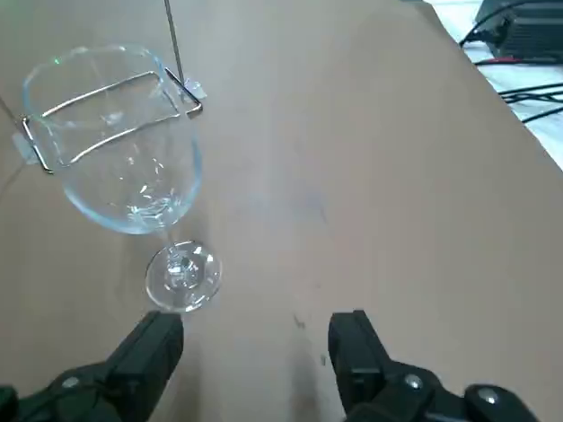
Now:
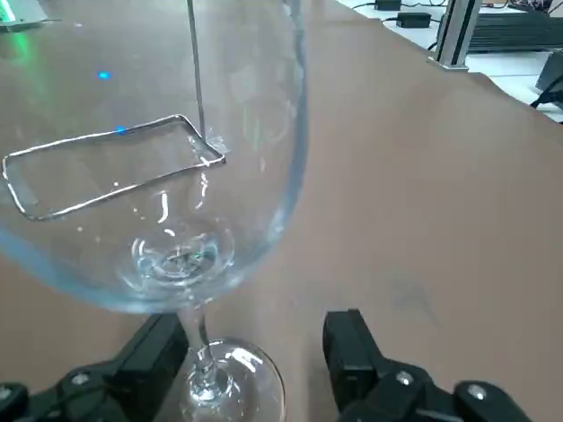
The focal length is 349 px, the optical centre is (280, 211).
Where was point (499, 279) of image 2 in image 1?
[372, 195]
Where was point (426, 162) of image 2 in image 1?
[352, 104]
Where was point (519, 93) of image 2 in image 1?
[455, 29]
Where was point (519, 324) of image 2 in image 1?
[373, 222]
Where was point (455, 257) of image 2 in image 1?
[349, 180]
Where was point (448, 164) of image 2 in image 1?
[369, 105]
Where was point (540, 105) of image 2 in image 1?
[466, 43]
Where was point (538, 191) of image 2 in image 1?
[426, 130]
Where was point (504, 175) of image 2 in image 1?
[407, 115]
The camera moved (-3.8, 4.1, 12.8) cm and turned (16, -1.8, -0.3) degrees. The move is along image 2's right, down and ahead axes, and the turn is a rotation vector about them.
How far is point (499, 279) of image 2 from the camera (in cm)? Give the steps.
Match in image 1: (372, 195)
Lens distortion: small
Without the rotation = (372, 195) rotated by (-16, 1.8, 0.3) degrees = (386, 295)
Disparity in x = 386 - 499 = -113 px
Pixels from centre = 386 - 280 = 106 px
Depth = (focal length × move right - pixels from centre × move ahead) / disparity = (349 × (-3.8) - 106 × 12.8) / (-113) = (-1326.2 - 1356.8) / (-113) = -2683 / (-113) = 23.7 cm
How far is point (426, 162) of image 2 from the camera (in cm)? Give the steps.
Match in image 1: (352, 104)
Lens distortion: small
Without the rotation = (352, 104) rotated by (-16, 1.8, 0.3) degrees = (360, 205)
Disparity in x = 360 - 426 = -66 px
Pixels from centre = 360 - 280 = 80 px
Depth = (focal length × move right - pixels from centre × move ahead) / disparity = (349 × (-3.8) - 80 × 12.8) / (-66) = (-1326.2 - 1024) / (-66) = -2350.2 / (-66) = 35.6 cm
